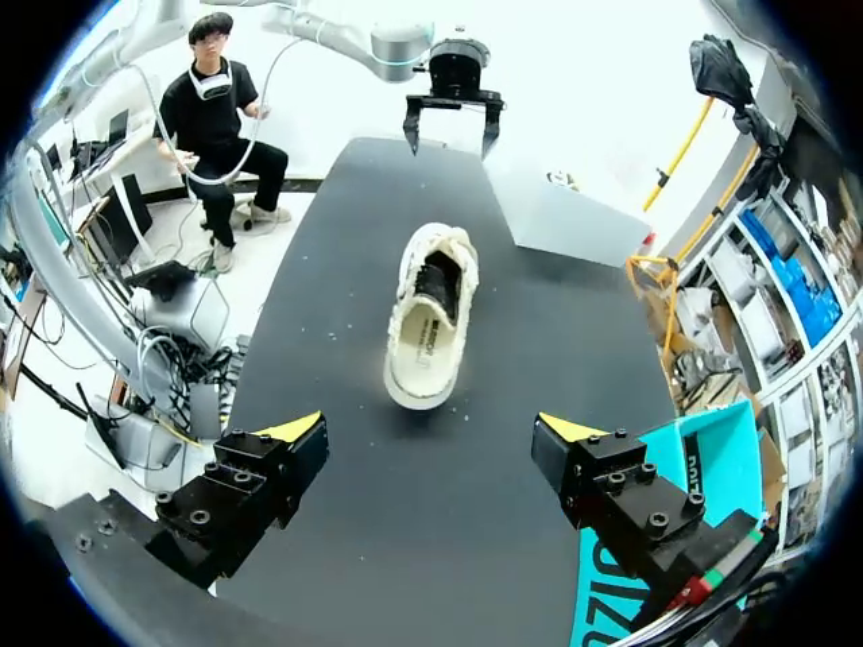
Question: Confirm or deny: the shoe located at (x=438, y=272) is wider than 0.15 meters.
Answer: no

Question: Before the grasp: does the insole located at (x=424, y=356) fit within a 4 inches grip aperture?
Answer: yes

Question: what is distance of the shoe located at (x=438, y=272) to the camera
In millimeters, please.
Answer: about 329 millimeters

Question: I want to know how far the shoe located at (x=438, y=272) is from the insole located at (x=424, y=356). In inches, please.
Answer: about 3.9 inches

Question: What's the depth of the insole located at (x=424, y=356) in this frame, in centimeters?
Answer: about 29.5 centimeters

